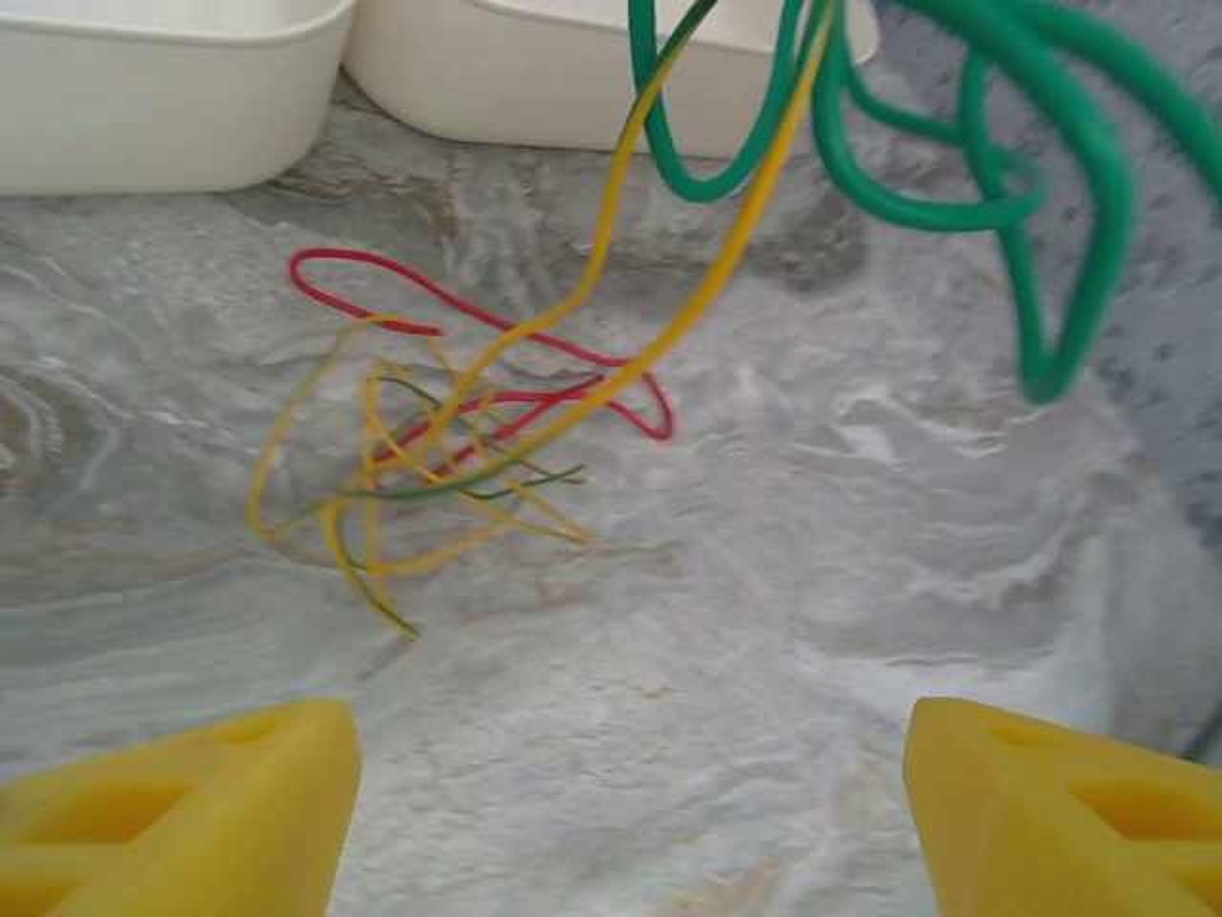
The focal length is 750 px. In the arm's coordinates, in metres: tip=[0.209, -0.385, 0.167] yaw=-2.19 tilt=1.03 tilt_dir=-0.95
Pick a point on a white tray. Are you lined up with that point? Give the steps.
White tray: pixel (128, 94)
Going straight down, the gripper lands at: (385, 808)
Offset right in the picture ≈ -0.105 m
Offset up in the picture ≈ 0.168 m
Picture right, in the arm's axes = (cos(yaw), sin(yaw)) = (cos(-2.19), sin(-2.19)) = (-0.580, -0.814)
Picture up, in the arm's axes = (-sin(yaw), cos(yaw)) = (0.814, -0.580)
Move = offset right × picture right + offset up × picture up = -0.105 × (-0.580, -0.814) + 0.168 × (0.814, -0.580) = (0.198, -0.012) m
Target = tip + move = (0.209, -0.385) + (0.198, -0.012) = (0.407, -0.397) m
Distance to move = √(0.198² + (-0.012)²) = 0.198 m
Lined up (within 0.02 m)? 0.198 ≥ 0.02, so no
